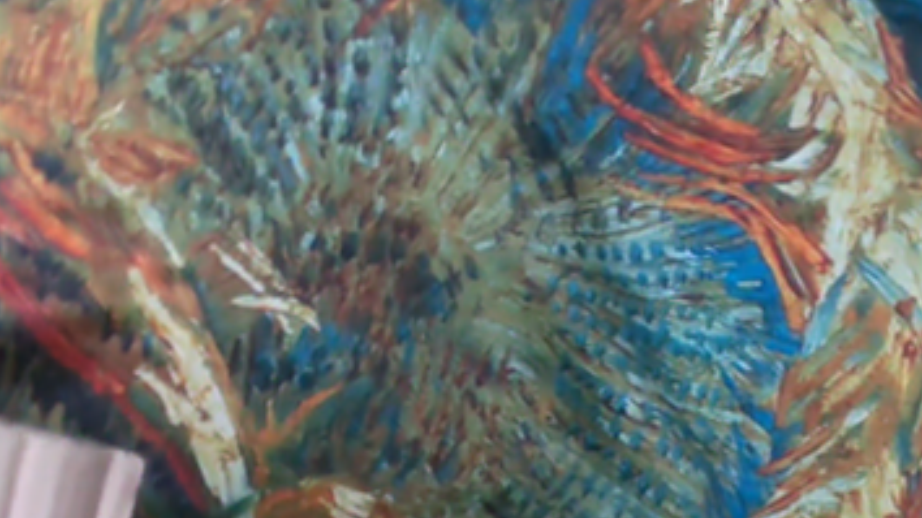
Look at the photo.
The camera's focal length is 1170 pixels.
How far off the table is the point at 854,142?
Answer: 0mm
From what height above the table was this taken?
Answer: 419mm
